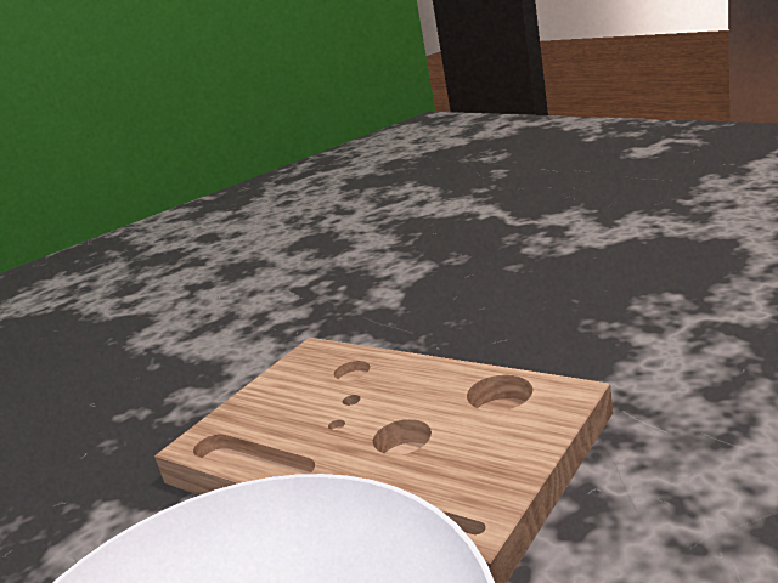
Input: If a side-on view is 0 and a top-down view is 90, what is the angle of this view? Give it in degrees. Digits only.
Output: 24
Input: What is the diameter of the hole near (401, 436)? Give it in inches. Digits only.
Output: 1
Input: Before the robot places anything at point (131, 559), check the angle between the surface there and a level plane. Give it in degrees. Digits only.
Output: 54
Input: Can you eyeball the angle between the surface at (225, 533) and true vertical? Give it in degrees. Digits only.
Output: 42
